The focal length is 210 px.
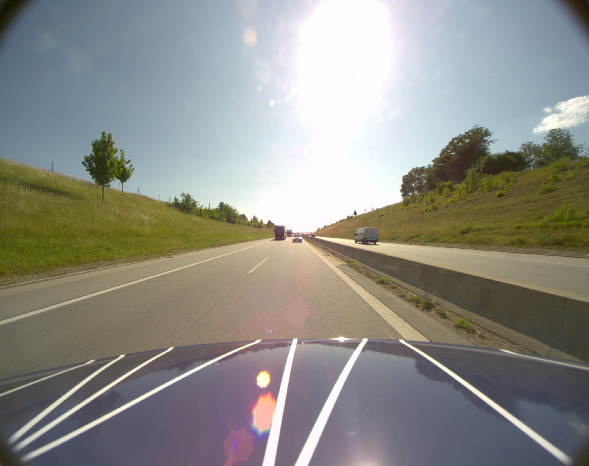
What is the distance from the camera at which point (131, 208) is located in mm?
24174

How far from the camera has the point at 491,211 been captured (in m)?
27.7

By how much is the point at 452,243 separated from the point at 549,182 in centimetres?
1712

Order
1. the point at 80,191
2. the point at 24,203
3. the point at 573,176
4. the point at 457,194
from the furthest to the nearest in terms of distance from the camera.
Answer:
the point at 457,194
the point at 573,176
the point at 80,191
the point at 24,203

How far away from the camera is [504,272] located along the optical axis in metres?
8.53

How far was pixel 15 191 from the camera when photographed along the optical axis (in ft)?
45.6

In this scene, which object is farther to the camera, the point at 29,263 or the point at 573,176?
the point at 573,176

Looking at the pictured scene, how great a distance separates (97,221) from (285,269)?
1659cm

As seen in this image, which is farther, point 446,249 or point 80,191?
point 80,191

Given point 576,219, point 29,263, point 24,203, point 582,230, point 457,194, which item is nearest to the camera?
point 29,263

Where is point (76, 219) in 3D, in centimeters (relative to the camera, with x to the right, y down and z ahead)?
(-1525, -112, 1437)

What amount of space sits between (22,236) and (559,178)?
171 ft

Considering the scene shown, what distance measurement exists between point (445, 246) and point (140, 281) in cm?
2725

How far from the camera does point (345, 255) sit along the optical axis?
43.0ft

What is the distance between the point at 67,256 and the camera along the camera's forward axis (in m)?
10.9

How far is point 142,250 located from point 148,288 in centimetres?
1131

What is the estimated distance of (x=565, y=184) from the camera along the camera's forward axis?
24.2m

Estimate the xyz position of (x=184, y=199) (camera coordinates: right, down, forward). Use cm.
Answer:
(-2252, -718, 4197)

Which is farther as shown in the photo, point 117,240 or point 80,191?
point 80,191

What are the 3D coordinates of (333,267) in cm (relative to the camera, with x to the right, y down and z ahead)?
(182, 156, 1008)

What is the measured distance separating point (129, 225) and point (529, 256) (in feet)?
98.1

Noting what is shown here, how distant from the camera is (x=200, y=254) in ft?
60.1

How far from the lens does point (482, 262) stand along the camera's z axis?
11.3 m
